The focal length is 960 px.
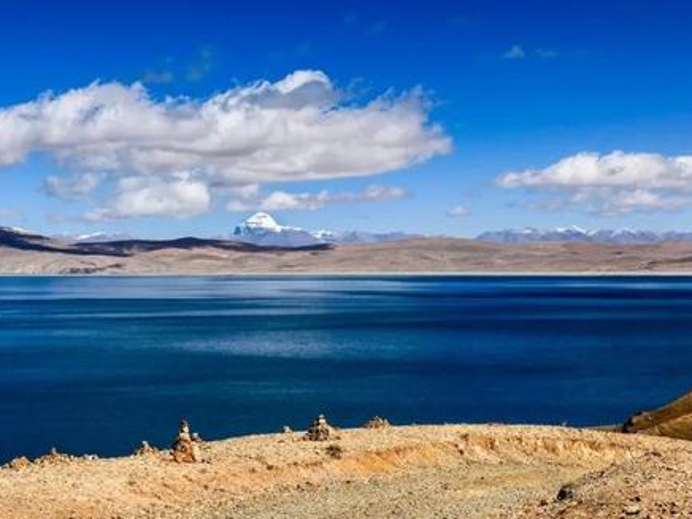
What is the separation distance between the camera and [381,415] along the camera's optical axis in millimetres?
67658

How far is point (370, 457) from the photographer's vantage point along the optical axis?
34038mm

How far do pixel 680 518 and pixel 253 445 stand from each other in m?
17.9

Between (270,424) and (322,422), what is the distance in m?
27.8

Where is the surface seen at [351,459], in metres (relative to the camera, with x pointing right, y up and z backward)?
(0.19, -6.97, -33.53)

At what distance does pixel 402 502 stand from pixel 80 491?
30.9 ft

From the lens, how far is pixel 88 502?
88.0 ft

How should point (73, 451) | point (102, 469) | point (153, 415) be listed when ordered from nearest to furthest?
point (102, 469) < point (73, 451) < point (153, 415)

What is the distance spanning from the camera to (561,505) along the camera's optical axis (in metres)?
24.4

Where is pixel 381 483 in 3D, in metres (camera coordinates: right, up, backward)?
(1.16, -7.35, -31.64)

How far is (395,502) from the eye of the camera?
2853cm

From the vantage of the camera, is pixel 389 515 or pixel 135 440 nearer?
pixel 389 515

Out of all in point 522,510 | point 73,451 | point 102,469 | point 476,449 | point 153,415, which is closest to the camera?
point 522,510

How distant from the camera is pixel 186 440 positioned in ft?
106

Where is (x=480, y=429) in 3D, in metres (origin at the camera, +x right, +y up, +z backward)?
(5.36, -6.82, -38.92)

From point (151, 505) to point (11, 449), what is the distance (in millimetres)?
30516

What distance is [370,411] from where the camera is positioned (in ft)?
225

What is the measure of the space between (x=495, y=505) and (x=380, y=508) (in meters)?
3.30

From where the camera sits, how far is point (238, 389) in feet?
258

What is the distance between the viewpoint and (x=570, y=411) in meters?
69.0

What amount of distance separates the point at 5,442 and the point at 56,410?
37.6ft

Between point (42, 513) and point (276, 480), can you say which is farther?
point (276, 480)
